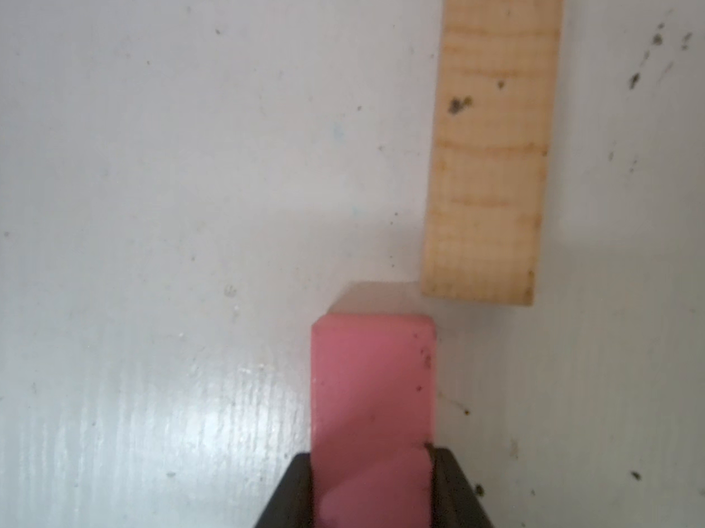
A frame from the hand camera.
aligned with the light pink block at [372, 387] within 2 in? (Y/N)
Y
The light pink block at [372, 387] — depth?
3.3 in
